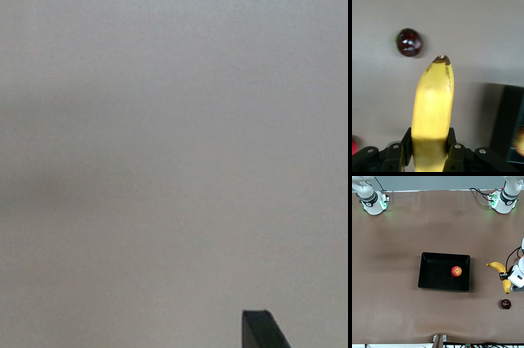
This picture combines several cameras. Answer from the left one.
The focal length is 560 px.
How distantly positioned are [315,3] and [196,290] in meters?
0.35

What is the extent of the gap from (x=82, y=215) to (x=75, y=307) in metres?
0.12

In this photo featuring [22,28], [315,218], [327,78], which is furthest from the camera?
[315,218]

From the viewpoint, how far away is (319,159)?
0.65m

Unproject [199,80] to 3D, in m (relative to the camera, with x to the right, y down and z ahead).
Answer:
(0.028, -0.103, 0.611)

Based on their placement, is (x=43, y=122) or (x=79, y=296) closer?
(x=43, y=122)

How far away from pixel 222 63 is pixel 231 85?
0.03 m

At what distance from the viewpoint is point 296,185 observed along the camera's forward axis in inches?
25.70

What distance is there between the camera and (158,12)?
58.7cm

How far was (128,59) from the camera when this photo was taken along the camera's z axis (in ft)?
1.96

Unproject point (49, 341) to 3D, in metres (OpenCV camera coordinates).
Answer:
(-0.153, 0.203, 0.683)

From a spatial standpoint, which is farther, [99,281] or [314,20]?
[99,281]

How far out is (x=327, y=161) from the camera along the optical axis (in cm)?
64.8

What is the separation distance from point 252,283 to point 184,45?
0.29 metres

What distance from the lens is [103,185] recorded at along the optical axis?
2.083 ft

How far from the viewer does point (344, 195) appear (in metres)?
0.66

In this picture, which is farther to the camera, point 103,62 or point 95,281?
point 95,281

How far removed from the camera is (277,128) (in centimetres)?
63.3

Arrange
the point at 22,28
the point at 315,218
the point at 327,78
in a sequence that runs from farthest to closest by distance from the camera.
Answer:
the point at 315,218 → the point at 327,78 → the point at 22,28

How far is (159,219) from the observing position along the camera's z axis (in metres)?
0.65

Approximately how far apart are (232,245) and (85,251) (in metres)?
0.17

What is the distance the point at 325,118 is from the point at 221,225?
0.17m

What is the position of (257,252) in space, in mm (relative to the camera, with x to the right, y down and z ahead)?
(95, 90, 672)
